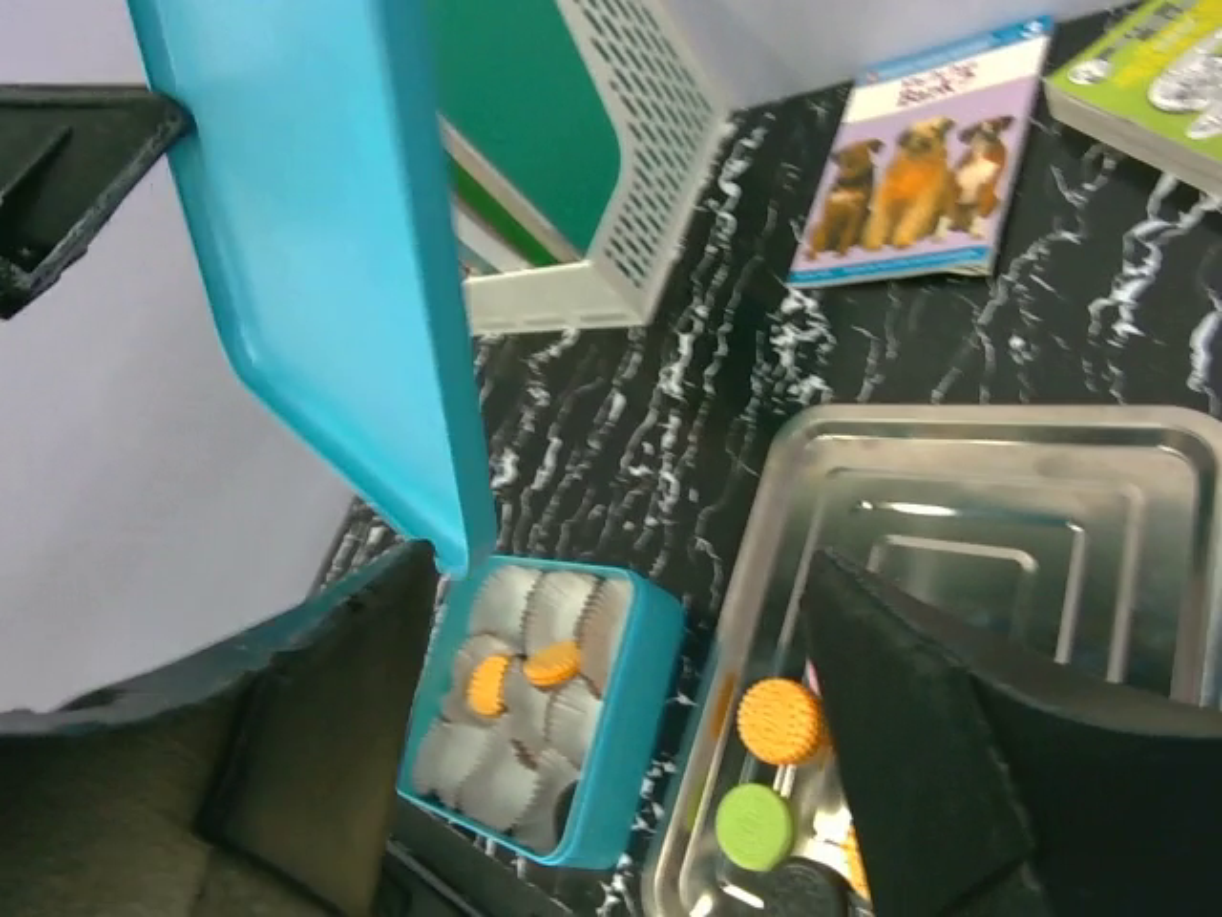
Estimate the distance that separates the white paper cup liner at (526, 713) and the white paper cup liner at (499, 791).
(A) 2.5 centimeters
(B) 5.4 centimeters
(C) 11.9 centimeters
B
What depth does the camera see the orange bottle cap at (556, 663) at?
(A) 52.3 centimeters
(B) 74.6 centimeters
A
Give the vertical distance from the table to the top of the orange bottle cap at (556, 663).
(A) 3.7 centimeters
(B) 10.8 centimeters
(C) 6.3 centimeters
A
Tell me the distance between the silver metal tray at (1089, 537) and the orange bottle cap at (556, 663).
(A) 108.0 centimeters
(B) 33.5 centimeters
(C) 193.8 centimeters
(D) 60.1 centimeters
B
